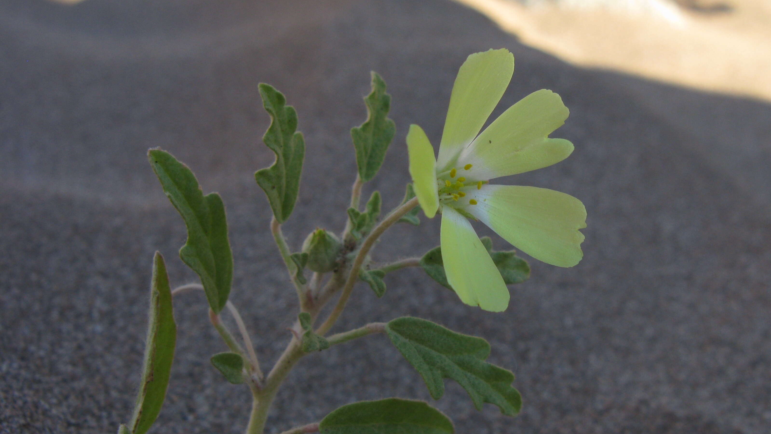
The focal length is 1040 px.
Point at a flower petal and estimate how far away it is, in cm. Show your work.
Location: (474, 99)
Edges: (439, 169), (500, 49)
Span in the image = sqrt((500 - 439)^2 + (169 - 49)^2) = 135 px
Physical span ≈ 1.7 cm
Depth = focal length * physical span / span in the image = 1040 * 1.7 / 135 = 13.1 cm
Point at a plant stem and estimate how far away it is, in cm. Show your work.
Location: (361, 261)
Edges: (317, 334), (412, 198)
Span in the image = sqrt((412 - 317)^2 + (334 - 198)^2) = 166 px
Physical span ≈ 2.2 cm
Depth = focal length * physical span / span in the image = 1040 * 2.2 / 166 = 13.8 cm
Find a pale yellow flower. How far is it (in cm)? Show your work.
Location: (488, 163)
Edges: (486, 53), (503, 310)
Span in the image = sqrt((503 - 486)^2 + (310 - 53)^2) = 258 px
Physical span ≈ 3.4 cm
Depth = focal length * physical span / span in the image = 1040 * 3.4 / 258 = 13.7 cm
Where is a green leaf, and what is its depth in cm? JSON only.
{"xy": [155, 351], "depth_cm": 13.8}
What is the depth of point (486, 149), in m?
0.139
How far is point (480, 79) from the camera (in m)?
0.136
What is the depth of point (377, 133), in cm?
14.8
